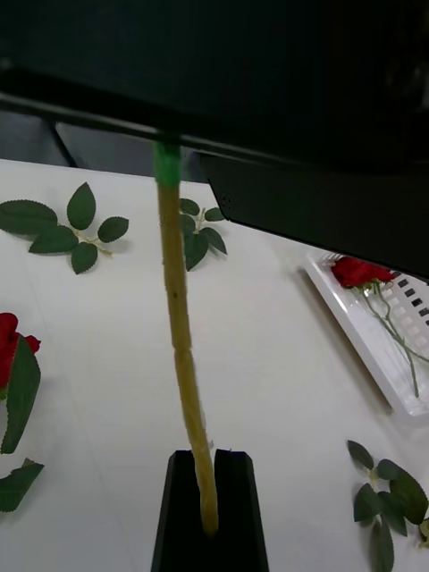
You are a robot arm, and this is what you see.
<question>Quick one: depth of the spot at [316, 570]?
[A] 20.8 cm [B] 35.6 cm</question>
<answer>[B] 35.6 cm</answer>
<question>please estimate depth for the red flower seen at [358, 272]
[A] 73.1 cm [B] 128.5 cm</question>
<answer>[A] 73.1 cm</answer>
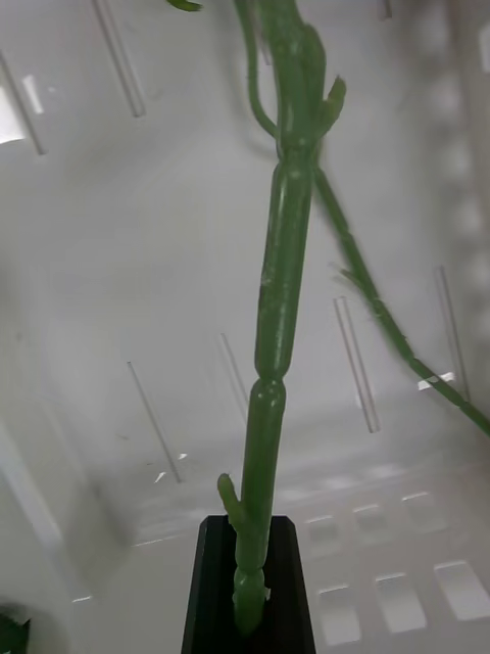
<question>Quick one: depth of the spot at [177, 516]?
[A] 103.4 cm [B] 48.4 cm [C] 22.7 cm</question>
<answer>[C] 22.7 cm</answer>
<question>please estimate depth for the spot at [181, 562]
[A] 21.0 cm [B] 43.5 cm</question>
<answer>[A] 21.0 cm</answer>
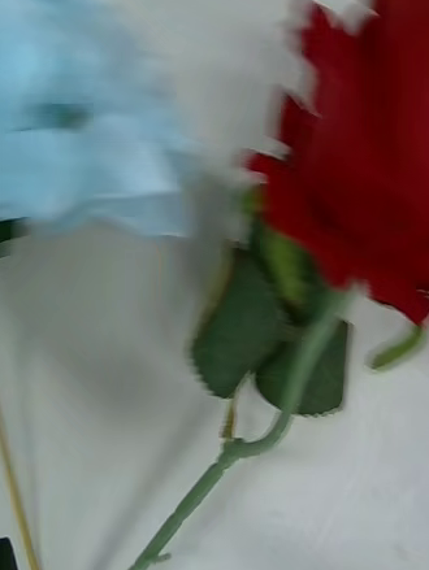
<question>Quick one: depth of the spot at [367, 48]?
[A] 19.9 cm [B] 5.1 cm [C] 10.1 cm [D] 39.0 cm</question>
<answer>[C] 10.1 cm</answer>
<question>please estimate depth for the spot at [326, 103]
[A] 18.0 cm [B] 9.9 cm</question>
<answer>[B] 9.9 cm</answer>
